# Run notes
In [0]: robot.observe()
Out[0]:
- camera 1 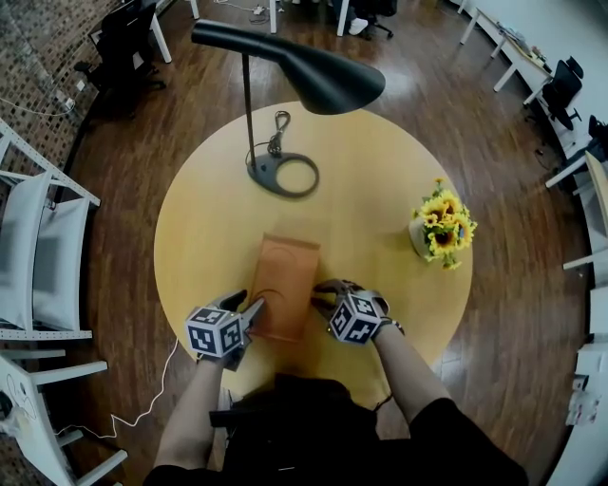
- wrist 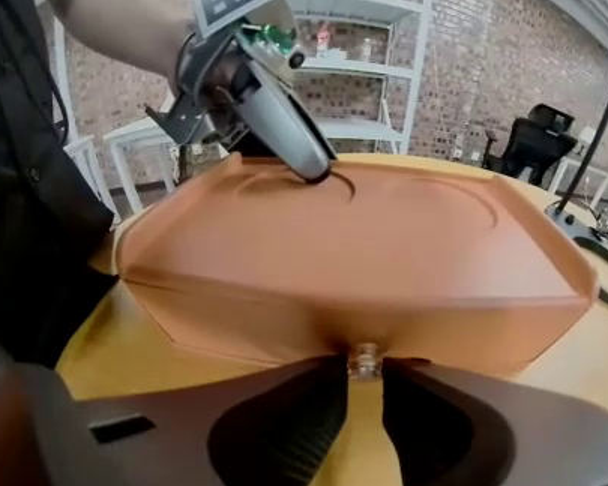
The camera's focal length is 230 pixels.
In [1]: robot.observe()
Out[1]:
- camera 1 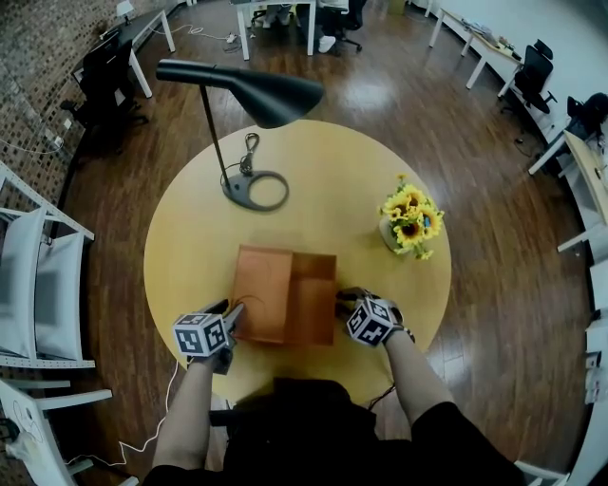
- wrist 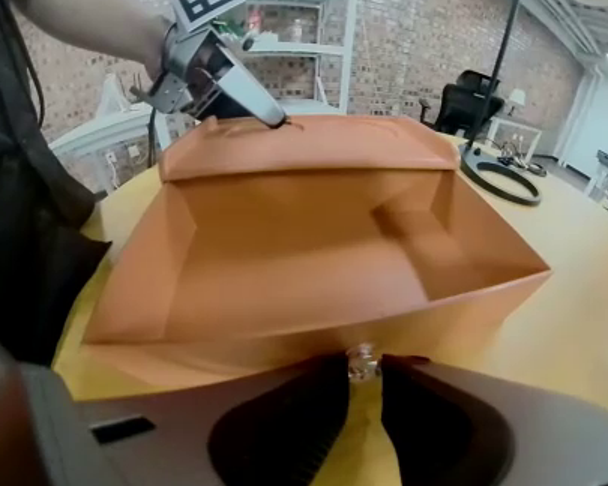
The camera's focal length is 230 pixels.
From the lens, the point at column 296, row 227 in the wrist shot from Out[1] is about 20.4 cm away.
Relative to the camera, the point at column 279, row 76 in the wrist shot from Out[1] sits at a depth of 174.5 cm.
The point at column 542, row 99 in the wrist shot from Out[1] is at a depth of 188.3 cm.
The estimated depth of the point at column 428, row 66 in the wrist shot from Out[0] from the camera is 148.0 cm.
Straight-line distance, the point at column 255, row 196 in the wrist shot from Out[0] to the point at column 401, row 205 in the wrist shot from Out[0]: 9.0 cm.
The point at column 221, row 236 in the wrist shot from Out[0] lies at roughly 11.6 cm from the camera.
